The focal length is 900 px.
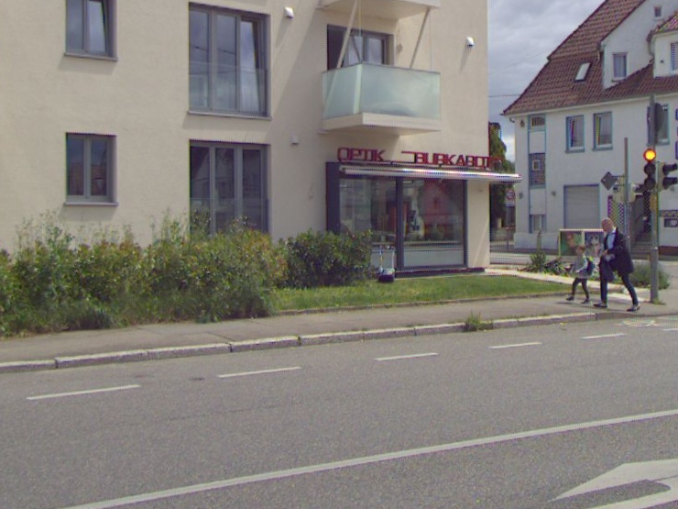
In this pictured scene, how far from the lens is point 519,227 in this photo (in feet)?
162

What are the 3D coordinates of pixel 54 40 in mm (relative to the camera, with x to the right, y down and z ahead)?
(-5377, -3868, 16708)

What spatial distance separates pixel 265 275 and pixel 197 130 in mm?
5282

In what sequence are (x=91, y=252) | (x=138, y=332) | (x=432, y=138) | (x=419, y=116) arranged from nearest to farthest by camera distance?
(x=138, y=332), (x=91, y=252), (x=419, y=116), (x=432, y=138)

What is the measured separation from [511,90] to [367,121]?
1174 inches

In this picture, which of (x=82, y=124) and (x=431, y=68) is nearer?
(x=82, y=124)

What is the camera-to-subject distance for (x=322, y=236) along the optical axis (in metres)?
18.7

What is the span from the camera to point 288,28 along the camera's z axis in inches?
788

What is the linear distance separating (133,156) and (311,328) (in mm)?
7192

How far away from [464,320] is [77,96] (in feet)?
27.9

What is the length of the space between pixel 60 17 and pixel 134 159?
2.95 metres

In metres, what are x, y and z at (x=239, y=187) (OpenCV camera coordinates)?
(-2.19, -1.41, 19.61)

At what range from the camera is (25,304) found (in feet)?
39.2

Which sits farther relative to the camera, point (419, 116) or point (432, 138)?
point (432, 138)

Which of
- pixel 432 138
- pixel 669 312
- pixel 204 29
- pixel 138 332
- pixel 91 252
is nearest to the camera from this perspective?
pixel 138 332

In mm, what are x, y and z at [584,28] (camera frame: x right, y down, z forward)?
(13064, -11606, 48085)

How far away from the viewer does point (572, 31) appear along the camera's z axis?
159 feet

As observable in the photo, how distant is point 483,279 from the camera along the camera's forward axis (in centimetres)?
1868

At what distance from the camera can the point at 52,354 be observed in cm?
1015

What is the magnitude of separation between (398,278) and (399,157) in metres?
4.41

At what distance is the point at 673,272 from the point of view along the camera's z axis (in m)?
25.5

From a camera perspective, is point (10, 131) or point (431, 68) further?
point (431, 68)

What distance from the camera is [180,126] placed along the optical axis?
60.4ft
